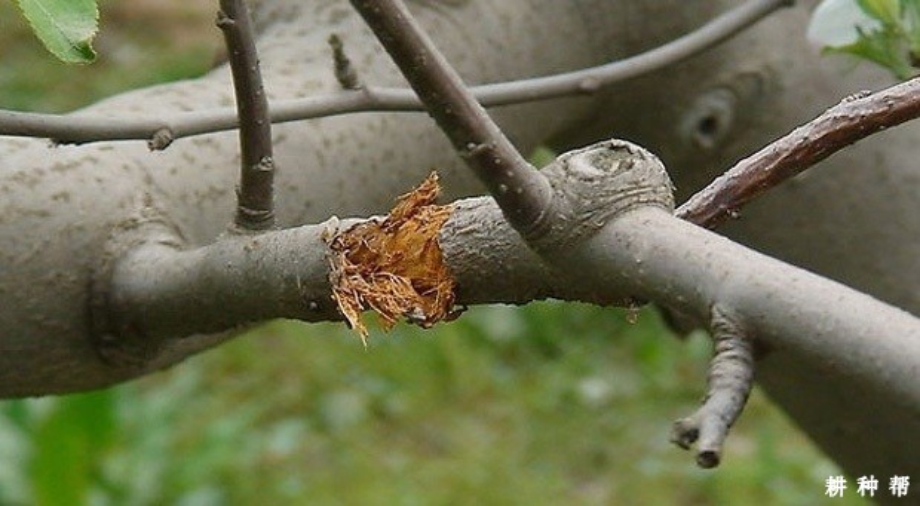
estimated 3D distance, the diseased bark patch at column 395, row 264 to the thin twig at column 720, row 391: 0.142 meters
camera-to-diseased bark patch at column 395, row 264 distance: 0.724 meters
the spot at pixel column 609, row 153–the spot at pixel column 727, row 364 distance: 0.100 meters
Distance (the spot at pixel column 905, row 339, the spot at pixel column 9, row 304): 0.353 meters
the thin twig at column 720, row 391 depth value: 0.618 meters
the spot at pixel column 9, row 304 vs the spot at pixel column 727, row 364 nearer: the spot at pixel column 727, row 364
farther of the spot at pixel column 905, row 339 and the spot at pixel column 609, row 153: the spot at pixel column 609, row 153
